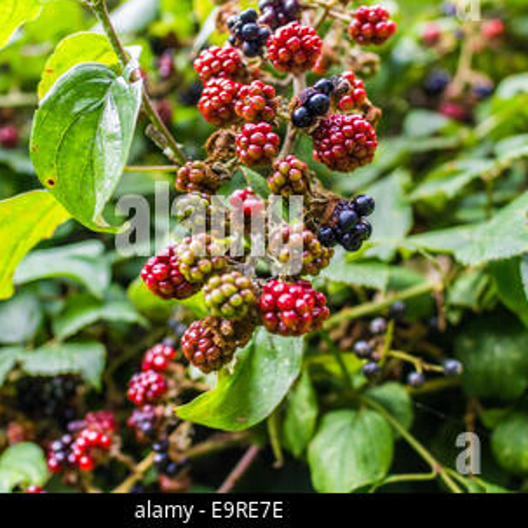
The ripe black blackberry at 47,398 lies at roughly 28.1 cm from the camera.
The longest visible dimension of the unripe green blackberry at 215,342 is 1.6 cm.
The camera is separated from the unripe green blackberry at 215,342 by 20.2 cm.
From the image, the width of the unripe green blackberry at 215,342 is estimated at 1.0 cm.
The width of the ripe black blackberry at 47,398 is 1.6 cm.
The unripe red blackberry at 291,307 is approximately 1.4 cm in width.
The span of the twig at 239,469 from edge to edge is 0.3 cm.
The green leaf at 0,255 appears at a camera distance of 23.2 cm.
